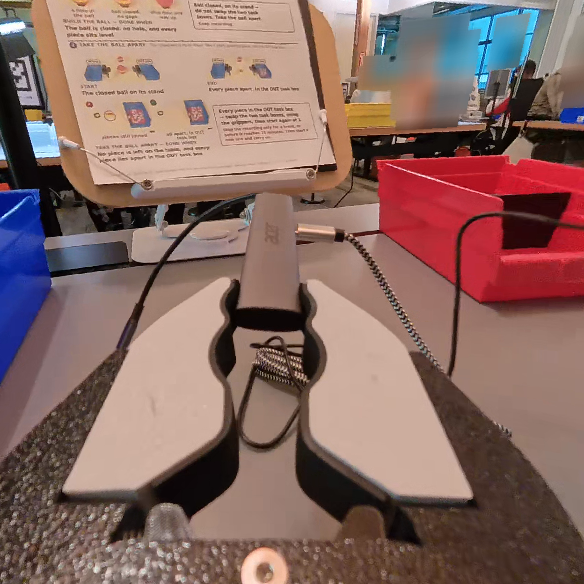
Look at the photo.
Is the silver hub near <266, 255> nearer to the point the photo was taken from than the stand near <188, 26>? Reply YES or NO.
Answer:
YES
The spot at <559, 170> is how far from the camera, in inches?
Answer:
The spot at <559, 170> sits about 20.7 inches away.
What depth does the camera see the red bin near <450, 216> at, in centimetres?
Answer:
Depth: 41.6 centimetres.
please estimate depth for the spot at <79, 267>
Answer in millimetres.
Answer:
458 millimetres from the camera.
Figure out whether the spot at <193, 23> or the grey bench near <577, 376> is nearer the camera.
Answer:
The grey bench near <577, 376>, by the look of it.
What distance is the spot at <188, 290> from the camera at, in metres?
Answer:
Its depth is about 0.408 metres.
